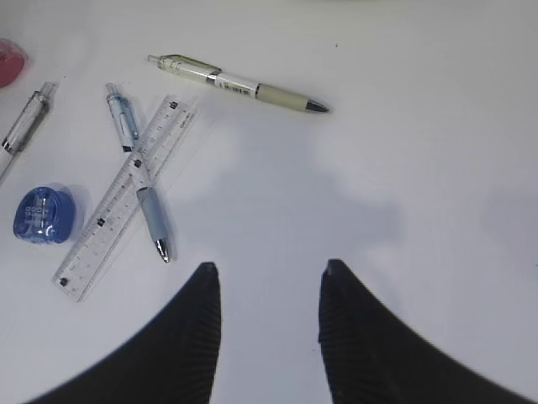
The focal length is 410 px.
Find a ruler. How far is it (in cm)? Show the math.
Position in the image: (76, 275)
Edges: (65, 292), (183, 102)
Size in the image = √((183 - 65)² + (292 - 102)²) = 224 px
Actual size ≈ 16.3 cm
Distance = focal length × actual size / size in the image = 410 × 16.3 / 224 = 29.8 cm
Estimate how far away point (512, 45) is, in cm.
29.6
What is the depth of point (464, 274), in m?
0.26
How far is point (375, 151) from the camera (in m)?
0.29
